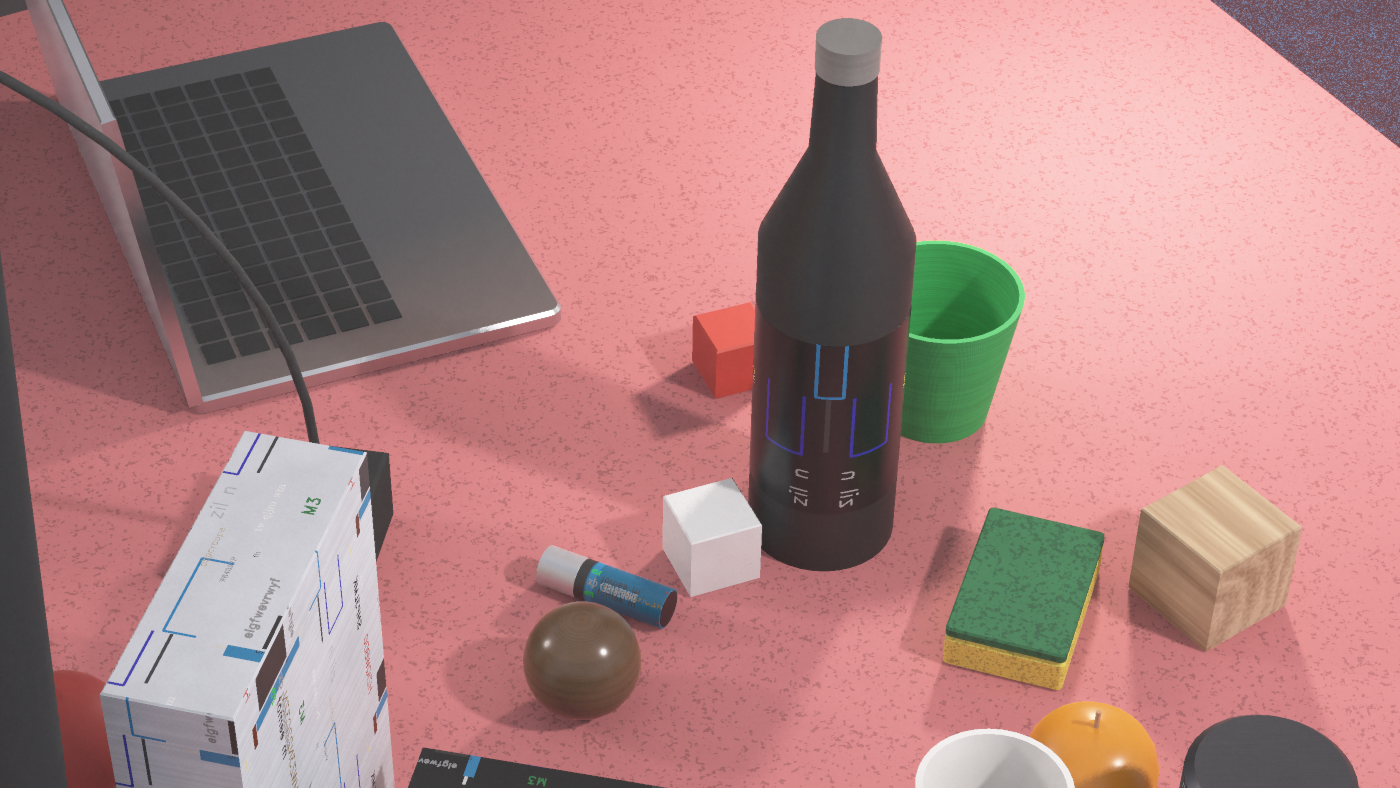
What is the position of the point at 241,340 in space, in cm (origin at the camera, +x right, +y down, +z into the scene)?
(-25.3, -2.9, 155.5)

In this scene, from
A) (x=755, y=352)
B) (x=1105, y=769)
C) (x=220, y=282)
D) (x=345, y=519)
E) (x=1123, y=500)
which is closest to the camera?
(x=345, y=519)

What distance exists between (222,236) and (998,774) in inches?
24.51

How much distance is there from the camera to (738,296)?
1612 mm

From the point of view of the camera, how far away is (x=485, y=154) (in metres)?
1.71

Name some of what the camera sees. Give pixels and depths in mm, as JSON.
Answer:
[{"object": "sponge", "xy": [1023, 598], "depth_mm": 1395}, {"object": "cube", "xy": [1214, 557], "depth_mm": 1376}]

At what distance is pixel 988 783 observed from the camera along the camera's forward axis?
1.23m

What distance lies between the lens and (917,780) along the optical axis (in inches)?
47.11

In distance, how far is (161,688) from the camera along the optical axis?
107.1cm

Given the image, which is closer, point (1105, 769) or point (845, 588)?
point (1105, 769)

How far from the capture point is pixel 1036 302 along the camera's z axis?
161.2 centimetres

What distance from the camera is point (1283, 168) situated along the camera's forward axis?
1714 mm

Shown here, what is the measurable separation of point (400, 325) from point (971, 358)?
1.063ft

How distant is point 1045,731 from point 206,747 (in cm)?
41.1

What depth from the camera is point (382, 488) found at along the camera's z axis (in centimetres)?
143.6

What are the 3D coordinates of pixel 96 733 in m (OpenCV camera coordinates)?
(-0.275, 0.154, 1.285)

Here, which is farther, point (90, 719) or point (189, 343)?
point (189, 343)

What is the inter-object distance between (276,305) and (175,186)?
0.13m
